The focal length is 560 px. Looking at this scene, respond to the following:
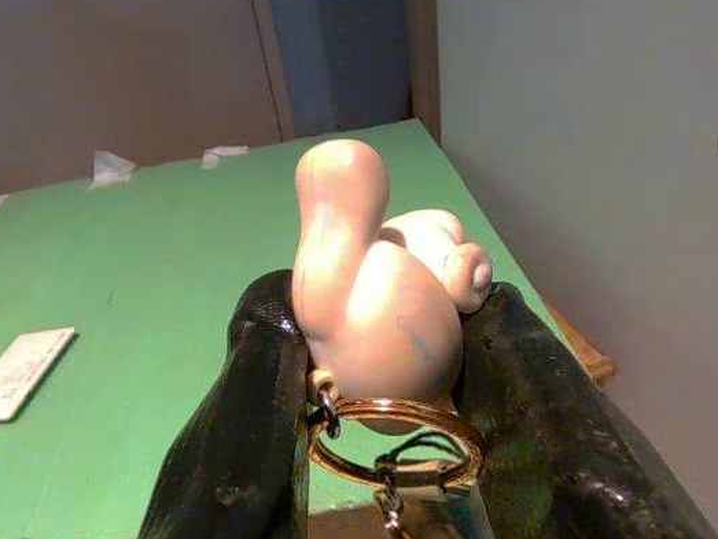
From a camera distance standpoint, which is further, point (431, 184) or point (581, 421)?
point (431, 184)

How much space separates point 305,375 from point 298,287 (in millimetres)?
12

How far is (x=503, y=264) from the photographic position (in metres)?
0.363

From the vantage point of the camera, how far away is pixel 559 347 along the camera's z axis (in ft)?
0.244

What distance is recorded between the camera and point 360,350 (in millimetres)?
76

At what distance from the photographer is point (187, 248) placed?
1.422ft

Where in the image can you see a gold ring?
[393, 440]

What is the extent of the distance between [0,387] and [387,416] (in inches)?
13.05

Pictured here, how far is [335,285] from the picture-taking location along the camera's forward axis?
0.251 feet

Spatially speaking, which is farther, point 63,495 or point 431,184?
point 431,184

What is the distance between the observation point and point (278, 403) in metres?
0.065

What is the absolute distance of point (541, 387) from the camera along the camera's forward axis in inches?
2.65

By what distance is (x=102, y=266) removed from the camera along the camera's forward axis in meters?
0.431

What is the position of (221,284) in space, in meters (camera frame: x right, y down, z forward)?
(-0.096, 0.011, 0.383)

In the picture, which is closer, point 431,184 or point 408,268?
point 408,268

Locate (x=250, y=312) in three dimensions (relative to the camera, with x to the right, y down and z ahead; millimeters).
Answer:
(-16, 6, 81)

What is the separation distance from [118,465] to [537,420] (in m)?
0.253

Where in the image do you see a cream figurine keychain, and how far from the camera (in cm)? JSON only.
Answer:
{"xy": [372, 288], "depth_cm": 7.7}

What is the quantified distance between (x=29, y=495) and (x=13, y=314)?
0.184m
